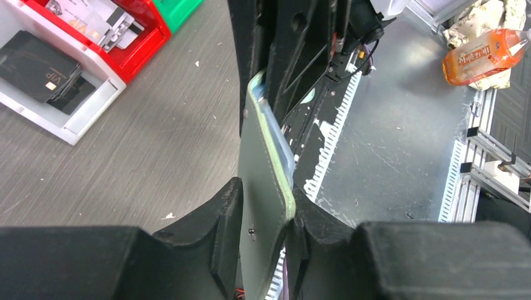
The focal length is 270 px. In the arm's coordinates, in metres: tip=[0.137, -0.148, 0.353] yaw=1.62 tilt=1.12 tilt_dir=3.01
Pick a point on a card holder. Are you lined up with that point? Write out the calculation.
Card holder: pixel (262, 156)
Spot straight below the gripper: (260, 184)
Error right in the picture ≈ -0.010 m
Error up in the picture ≈ 0.009 m
Picture right, in the arm's axes = (cos(yaw), sin(yaw)) = (cos(1.62), sin(1.62)) = (-0.049, 0.999)
Picture up, in the arm's axes = (-sin(yaw), cos(yaw)) = (-0.999, -0.049)
Move = error right × picture right + error up × picture up = -0.010 × (-0.049, 0.999) + 0.009 × (-0.999, -0.049) = (-0.009, -0.010) m
Goal = tip + move = (0.137, -0.148) + (-0.009, -0.010) = (0.128, -0.158) m
Length of the move = √((-0.009)² + (-0.010)²) = 0.013 m
Lined up (within 0.02 m)? 0.013 < 0.02, so yes
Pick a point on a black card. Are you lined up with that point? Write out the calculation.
Black card: pixel (34, 65)
Spot straight below the gripper: (260, 184)
Error right in the picture ≈ -0.241 m
Error up in the picture ≈ 0.188 m
Picture right, in the arm's axes = (cos(yaw), sin(yaw)) = (cos(1.62), sin(1.62)) = (-0.049, 0.999)
Picture up, in the arm's axes = (-sin(yaw), cos(yaw)) = (-0.999, -0.049)
Move = error right × picture right + error up × picture up = -0.241 × (-0.049, 0.999) + 0.188 × (-0.999, -0.049) = (-0.176, -0.250) m
Goal = tip + move = (0.137, -0.148) + (-0.176, -0.250) = (-0.039, -0.398) m
Length of the move = √((-0.176)² + (-0.250)²) = 0.306 m
Lined up (within 0.02 m)? 0.306 ≥ 0.02, so no
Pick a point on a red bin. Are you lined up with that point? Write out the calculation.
Red bin: pixel (148, 25)
Spot straight below the gripper: (260, 184)
Error right in the picture ≈ -0.100 m
Error up in the picture ≈ 0.296 m
Picture right, in the arm's axes = (cos(yaw), sin(yaw)) = (cos(1.62), sin(1.62)) = (-0.049, 0.999)
Picture up, in the arm's axes = (-sin(yaw), cos(yaw)) = (-0.999, -0.049)
Move = error right × picture right + error up × picture up = -0.100 × (-0.049, 0.999) + 0.296 × (-0.999, -0.049) = (-0.291, -0.114) m
Goal = tip + move = (0.137, -0.148) + (-0.291, -0.114) = (-0.154, -0.262) m
Length of the move = √((-0.291)² + (-0.114)²) = 0.313 m
Lined up (within 0.02 m)? 0.313 ≥ 0.02, so no
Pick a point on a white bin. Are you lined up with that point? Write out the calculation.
White bin: pixel (94, 107)
Spot straight below the gripper: (260, 184)
Error right in the picture ≈ -0.159 m
Error up in the picture ≈ 0.133 m
Picture right, in the arm's axes = (cos(yaw), sin(yaw)) = (cos(1.62), sin(1.62)) = (-0.049, 0.999)
Picture up, in the arm's axes = (-sin(yaw), cos(yaw)) = (-0.999, -0.049)
Move = error right × picture right + error up × picture up = -0.159 × (-0.049, 0.999) + 0.133 × (-0.999, -0.049) = (-0.125, -0.165) m
Goal = tip + move = (0.137, -0.148) + (-0.125, -0.165) = (0.012, -0.313) m
Length of the move = √((-0.125)² + (-0.165)²) = 0.207 m
Lined up (within 0.02 m)? 0.207 ≥ 0.02, so no
